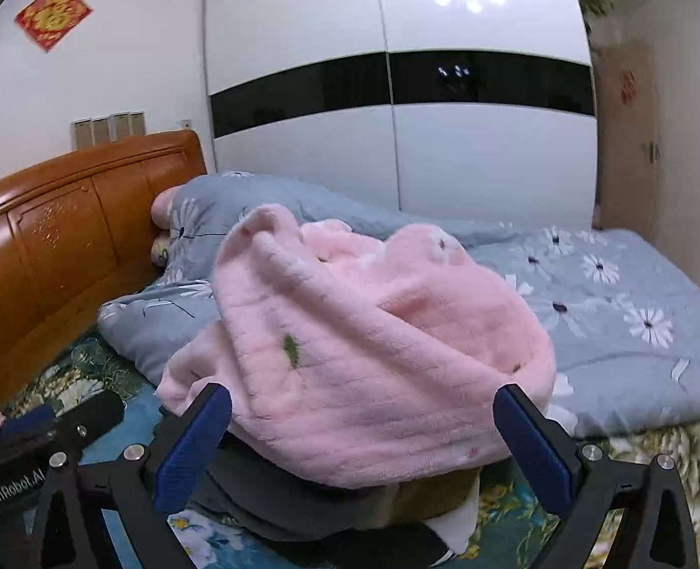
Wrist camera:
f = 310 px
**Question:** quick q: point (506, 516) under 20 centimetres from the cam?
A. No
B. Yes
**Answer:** A. No

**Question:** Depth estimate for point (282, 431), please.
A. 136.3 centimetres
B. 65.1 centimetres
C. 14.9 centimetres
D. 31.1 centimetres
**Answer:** C. 14.9 centimetres

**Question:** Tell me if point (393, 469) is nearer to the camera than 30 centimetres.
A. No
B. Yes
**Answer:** B. Yes

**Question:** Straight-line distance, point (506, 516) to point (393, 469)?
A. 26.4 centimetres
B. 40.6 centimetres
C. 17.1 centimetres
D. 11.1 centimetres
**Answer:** A. 26.4 centimetres

